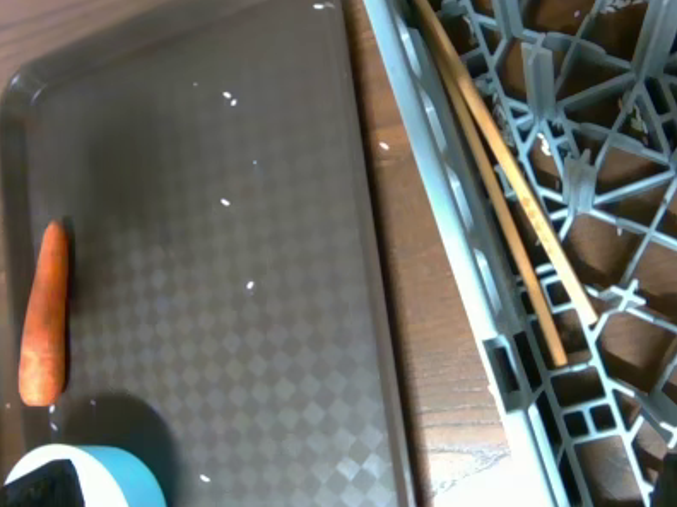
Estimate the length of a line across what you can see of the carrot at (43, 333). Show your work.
Actual size ≈ 13.2 cm
Endpoints: (40, 405), (48, 226)
Size in the image = √((48 − 40)² + (405 − 226)²) = 179 px
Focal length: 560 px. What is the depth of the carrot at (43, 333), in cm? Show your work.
Distance from the camera = focal length × actual size / size in the image = 560 × 13.2 / 179 = 41.3 cm
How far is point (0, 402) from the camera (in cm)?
44.4
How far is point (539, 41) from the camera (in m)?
0.221
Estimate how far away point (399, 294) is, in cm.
33.4
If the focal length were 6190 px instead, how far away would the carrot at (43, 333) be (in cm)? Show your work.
Distance from the camera = focal length × actual size / size in the image = 6190 × 13.2 / 179 = 456.5 cm
